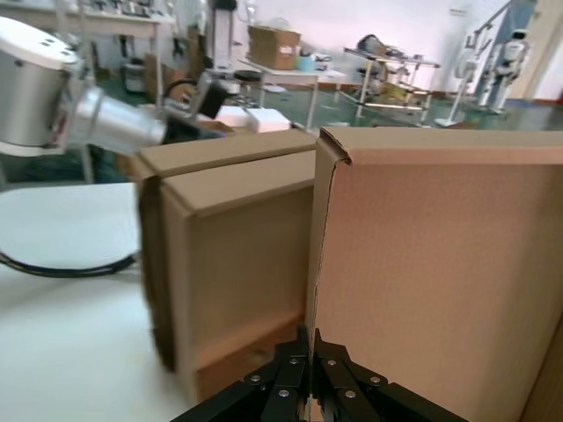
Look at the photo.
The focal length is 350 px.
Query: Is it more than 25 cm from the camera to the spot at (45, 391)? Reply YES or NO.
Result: YES
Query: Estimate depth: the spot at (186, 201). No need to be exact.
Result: 22 cm
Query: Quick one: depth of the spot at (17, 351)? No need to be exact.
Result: 37 cm
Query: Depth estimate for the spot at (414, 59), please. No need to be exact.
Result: 445 cm
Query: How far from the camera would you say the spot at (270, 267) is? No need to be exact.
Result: 28 cm
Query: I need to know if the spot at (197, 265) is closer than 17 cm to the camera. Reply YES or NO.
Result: NO
